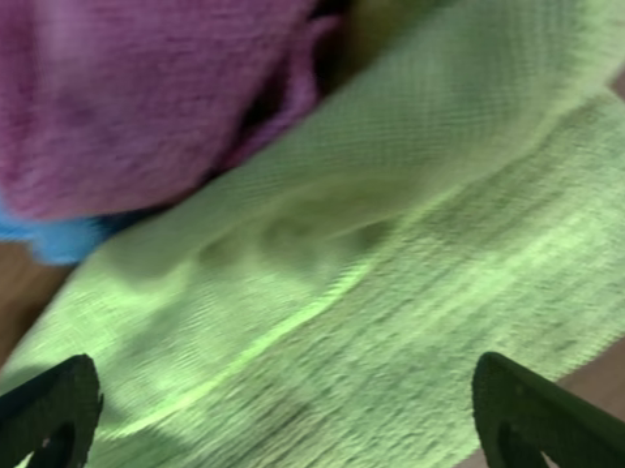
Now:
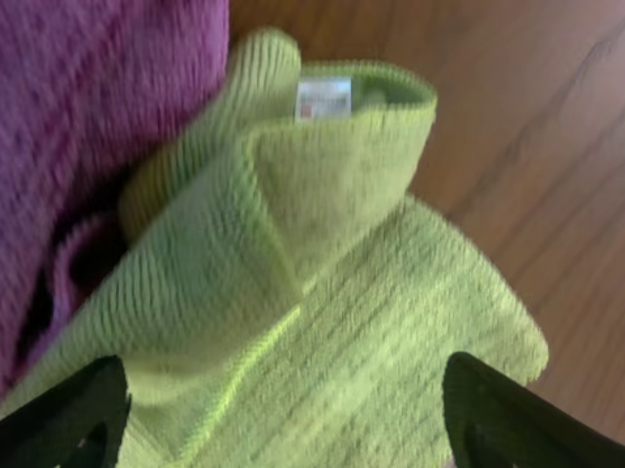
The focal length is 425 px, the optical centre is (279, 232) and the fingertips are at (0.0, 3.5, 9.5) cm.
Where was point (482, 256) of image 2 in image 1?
out of view
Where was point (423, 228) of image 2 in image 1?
[621, 123]
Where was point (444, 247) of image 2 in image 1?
out of view
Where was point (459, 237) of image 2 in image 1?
out of view
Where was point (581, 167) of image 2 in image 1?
out of view
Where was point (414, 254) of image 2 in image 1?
[602, 148]
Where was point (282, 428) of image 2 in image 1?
[415, 298]
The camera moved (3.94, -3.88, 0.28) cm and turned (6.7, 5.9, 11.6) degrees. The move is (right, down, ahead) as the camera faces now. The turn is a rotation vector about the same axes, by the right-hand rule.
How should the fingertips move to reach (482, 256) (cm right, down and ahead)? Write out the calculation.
Same point in image 1: out of view, so can't triangulate
Depth by eye ≈ 15.2 cm
Right of the camera = (x - centre x) · depth / focal length = (482 - 279) · 15.2 / 425 = 7.3 cm
Down from the camera = (y - centre y) · depth / focal length = (256 - 232) · 15.2 / 425 = 0.9 cm
Offset = (right, down, depth) - fingertips = (7.3, 0.9, 15.2) - (0.0, 3.5, 9.5) = (7.3, -2.6, 5.7) cm
If I closed now, would that point be between the fingertips? no
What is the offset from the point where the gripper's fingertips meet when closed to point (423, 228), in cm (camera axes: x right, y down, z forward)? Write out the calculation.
Same point in image 1: (621, 123)
Lens distortion: small
With the camera's turn undone = (621, 123) rotated by (-6.7, -5.9, -11.6) degrees = (525, 125)
Shift in y = 125 - 228 = -103 px
Pixels from centre = 125 - 232 = -107 px
Depth = (focal length · move down - pixels from centre · move ahead) / shift = (425 · (-3.88) - (-107) · 0.28) / (-103) = (-1649 - (-29.96)) / (-103) = -1619.04 / (-103) = 15.7 cm
Right of the camera = (x - centre x) · depth / focal length = (423 - 279) · 15.7 / 425 = 5.3 cm
Down from the camera = (y - centre y) · depth / focal length = (228 - 232) · 15.7 / 425 = -0.1 cm
Offset = (right, down, depth) - fingertips = (5.3, -0.1, 15.7) - (0.0, 3.5, 9.5) = (5.3, -3.6, 6.2) cm
If I closed now, would that point be between the fingertips? no
